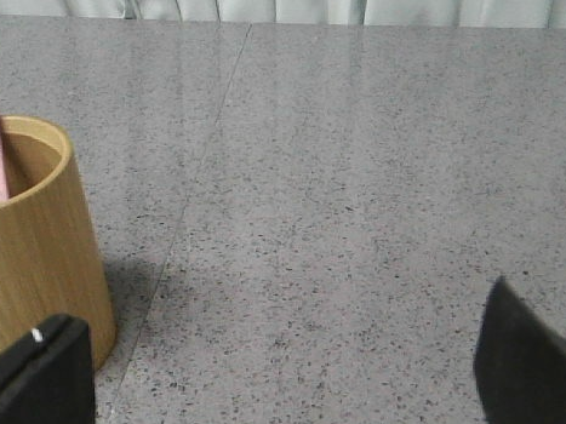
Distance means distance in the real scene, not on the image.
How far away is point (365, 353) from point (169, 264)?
0.142 metres

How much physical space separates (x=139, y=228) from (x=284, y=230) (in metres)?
0.104

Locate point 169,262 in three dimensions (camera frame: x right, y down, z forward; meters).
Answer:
(-0.077, 0.034, 0.402)

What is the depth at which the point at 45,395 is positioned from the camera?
0.096m

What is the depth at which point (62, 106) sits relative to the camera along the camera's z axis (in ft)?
1.869

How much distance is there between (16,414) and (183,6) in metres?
0.705

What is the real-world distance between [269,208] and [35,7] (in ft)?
1.642

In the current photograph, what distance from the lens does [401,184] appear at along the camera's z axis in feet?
1.538

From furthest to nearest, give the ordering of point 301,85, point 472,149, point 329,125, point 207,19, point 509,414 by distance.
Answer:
1. point 207,19
2. point 301,85
3. point 329,125
4. point 472,149
5. point 509,414

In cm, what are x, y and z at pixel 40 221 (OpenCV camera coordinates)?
(-10.6, 0.4, 26.0)

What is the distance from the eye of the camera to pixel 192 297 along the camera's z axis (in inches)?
14.87

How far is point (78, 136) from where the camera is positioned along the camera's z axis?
526 millimetres

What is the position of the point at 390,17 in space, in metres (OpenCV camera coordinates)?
(0.130, -0.235, 0.718)

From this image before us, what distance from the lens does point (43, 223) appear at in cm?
26.2

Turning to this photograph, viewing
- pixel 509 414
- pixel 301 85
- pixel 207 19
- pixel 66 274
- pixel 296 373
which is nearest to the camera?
pixel 509 414

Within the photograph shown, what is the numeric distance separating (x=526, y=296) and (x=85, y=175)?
337mm

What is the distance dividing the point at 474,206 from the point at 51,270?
0.304 metres

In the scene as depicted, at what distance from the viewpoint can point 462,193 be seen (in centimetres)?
46.0

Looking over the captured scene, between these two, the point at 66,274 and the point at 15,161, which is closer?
the point at 66,274

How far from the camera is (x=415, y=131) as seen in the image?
53.0 cm

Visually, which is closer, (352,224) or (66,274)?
(66,274)

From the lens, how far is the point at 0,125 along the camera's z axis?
302mm
